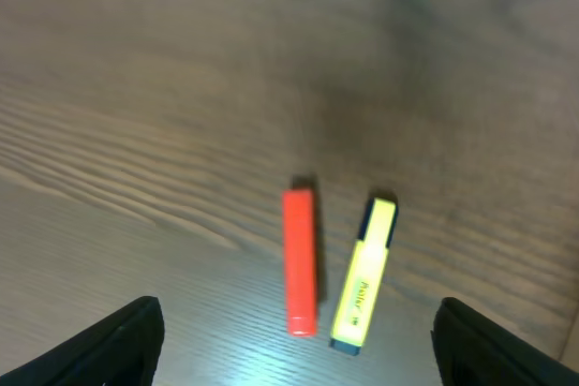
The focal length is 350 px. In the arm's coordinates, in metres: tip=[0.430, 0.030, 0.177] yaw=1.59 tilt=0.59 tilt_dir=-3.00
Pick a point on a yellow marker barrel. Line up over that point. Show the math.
Yellow marker barrel: at (370, 255)
Where the gripper would land: (308, 269)
Gap right in the picture ≈ 0.044 m
Gap up in the picture ≈ 0.009 m
Picture right, in the arm's axes = (cos(yaw), sin(yaw)) = (cos(1.59), sin(1.59)) = (-0.019, 1.000)
Picture up, in the arm's axes = (-sin(yaw), cos(yaw)) = (-1.000, -0.019)
Move = gap right × picture right + gap up × picture up = 0.044 × (-0.019, 1.000) + 0.009 × (-1.000, -0.019) = (-0.010, 0.044) m
Goal = tip + move = (0.430, 0.030) + (-0.010, 0.044) = (0.420, 0.074) m
Length of the move = √((-0.010)² + 0.044²) = 0.045 m
Already lined up (within 0.02 m)? 0.045 ≥ 0.02, so no
